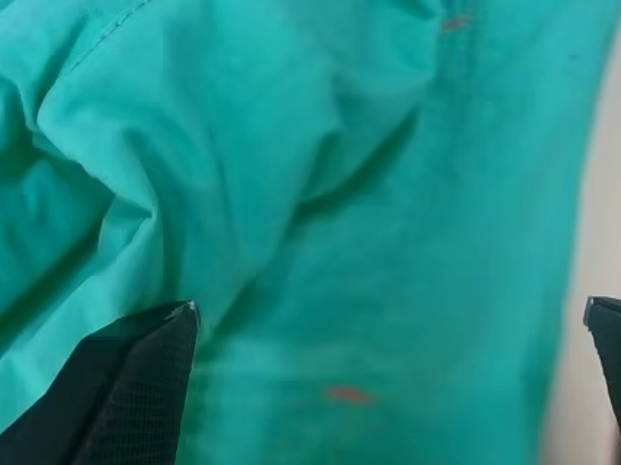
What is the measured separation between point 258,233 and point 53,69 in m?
0.047

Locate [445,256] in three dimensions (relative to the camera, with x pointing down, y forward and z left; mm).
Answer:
(6, 135, -32)

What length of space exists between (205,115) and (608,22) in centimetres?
13.0

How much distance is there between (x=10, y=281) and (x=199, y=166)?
0.145 ft

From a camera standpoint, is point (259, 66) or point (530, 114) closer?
point (259, 66)

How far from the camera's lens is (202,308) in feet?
0.370

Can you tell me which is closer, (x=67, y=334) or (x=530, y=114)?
(x=67, y=334)

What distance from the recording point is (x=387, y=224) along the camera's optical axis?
0.137m

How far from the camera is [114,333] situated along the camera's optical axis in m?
0.082

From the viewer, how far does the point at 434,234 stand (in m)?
0.137

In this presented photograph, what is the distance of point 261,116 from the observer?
0.110 meters

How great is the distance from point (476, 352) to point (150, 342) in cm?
7.6

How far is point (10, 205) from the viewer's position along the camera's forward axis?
111mm

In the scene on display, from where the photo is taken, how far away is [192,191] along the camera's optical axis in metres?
0.101

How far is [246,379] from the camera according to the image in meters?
0.124

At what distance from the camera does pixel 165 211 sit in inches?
3.90

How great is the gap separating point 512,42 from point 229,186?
3.82 inches

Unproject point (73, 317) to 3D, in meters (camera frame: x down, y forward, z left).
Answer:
(0.014, 0.096, 0.039)

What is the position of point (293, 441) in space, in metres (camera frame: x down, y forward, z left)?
(0.044, 0.119, 0.004)

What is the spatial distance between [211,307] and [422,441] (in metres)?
0.053

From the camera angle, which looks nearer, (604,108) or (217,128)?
(217,128)
